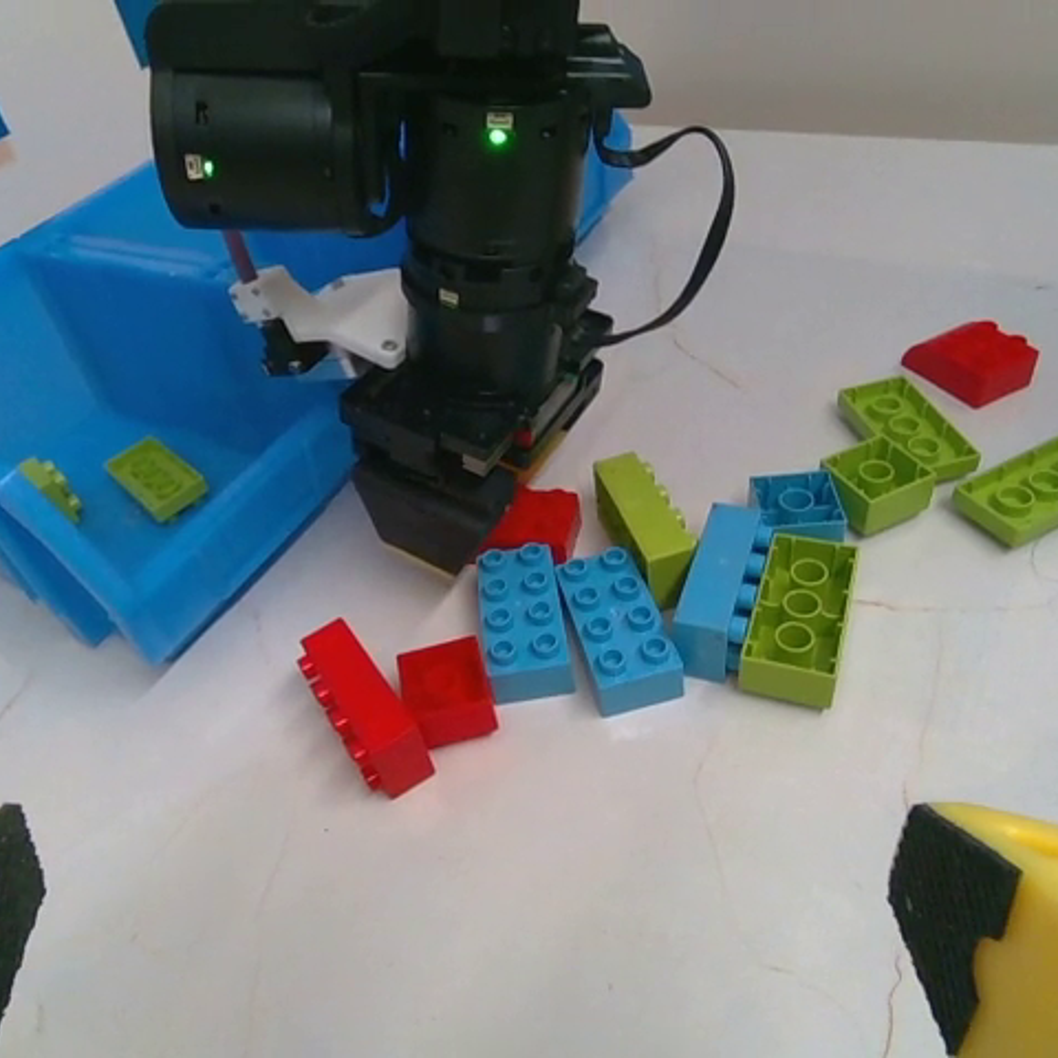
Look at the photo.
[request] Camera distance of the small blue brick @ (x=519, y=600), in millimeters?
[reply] About 345 millimeters.
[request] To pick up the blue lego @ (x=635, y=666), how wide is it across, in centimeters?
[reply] It's about 3.0 centimeters across.
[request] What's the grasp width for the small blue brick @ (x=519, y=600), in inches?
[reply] Something like 1.2 inches.
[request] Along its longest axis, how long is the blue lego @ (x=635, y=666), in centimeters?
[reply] About 6.3 centimeters, I think.
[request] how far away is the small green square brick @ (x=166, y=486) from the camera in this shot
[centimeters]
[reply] 45.6 centimeters or so.
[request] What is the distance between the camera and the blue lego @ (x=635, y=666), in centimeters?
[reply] 31.1 centimeters.
